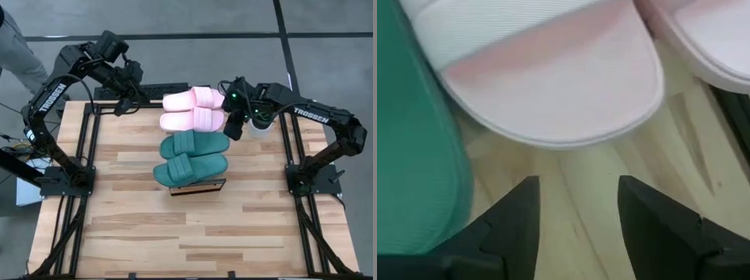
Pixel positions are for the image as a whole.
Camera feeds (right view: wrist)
the pink slide located at 547,60 offset from the jaw tips along pointing direction	4.1 centimetres
left-right and up-down from the gripper axis to the pink slide located at 547,60	left by 1.1 centimetres, up by 3.6 centimetres
